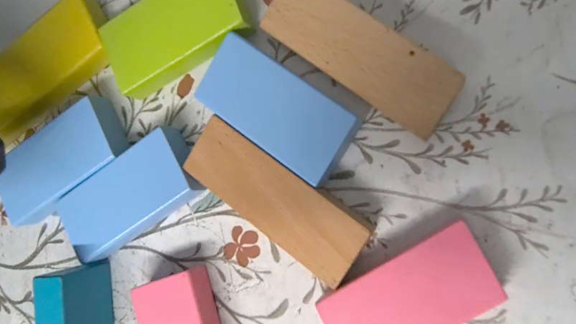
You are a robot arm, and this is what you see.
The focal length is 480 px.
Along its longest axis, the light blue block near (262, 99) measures 6.2 centimetres.
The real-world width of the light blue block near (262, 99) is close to 2.9 centimetres.
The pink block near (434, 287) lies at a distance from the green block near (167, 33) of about 13.8 centimetres.
